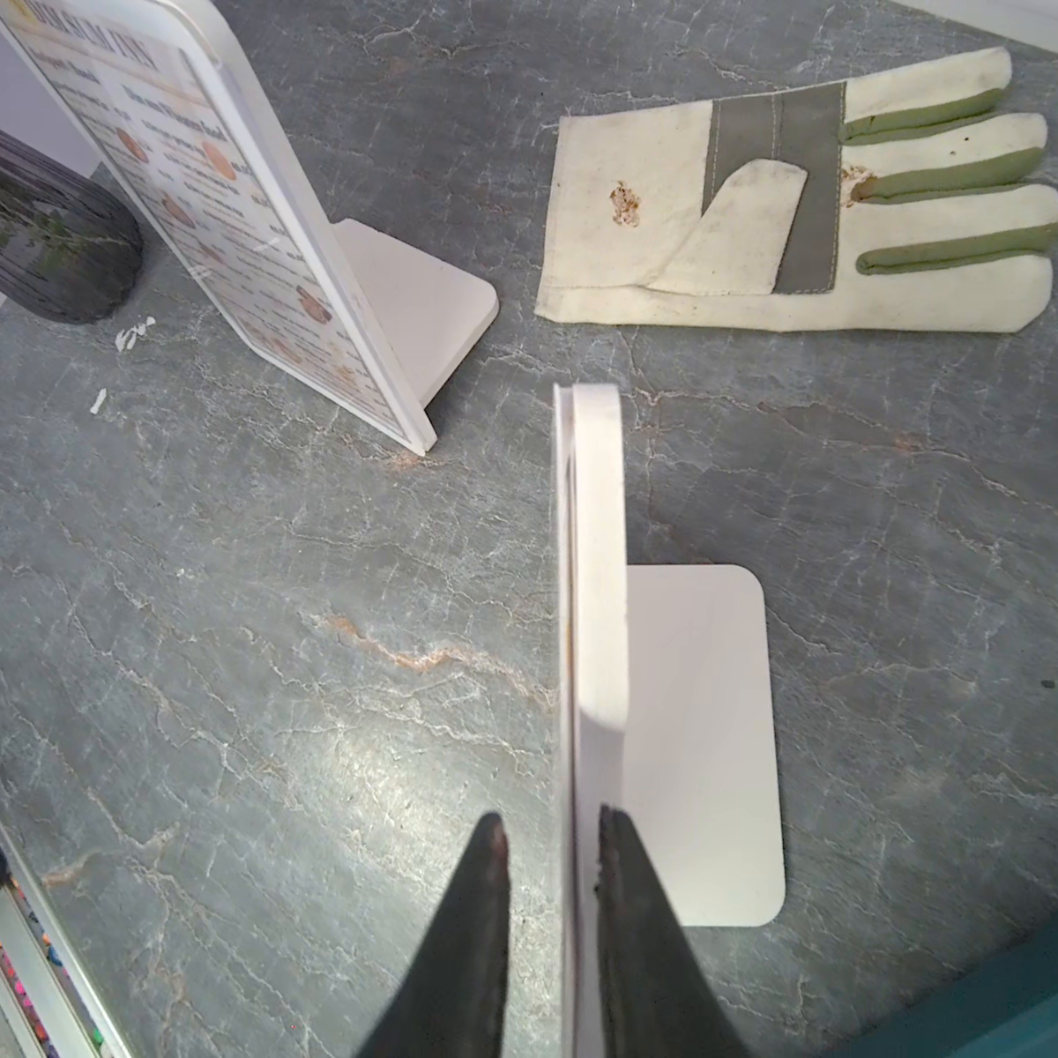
1. What would you say the width of the cream work glove is? A rough figure will do. Say it as you would aloud.
thirteen centimetres
2. Which is at a greater distance from the camera, the cream work glove or the white menu holder @ 368,317?
the cream work glove
3. Tell me the distance from the camera to the DIM SUM INN menu. A rough figure will do. Say it as you would aloud.
twenty-one centimetres
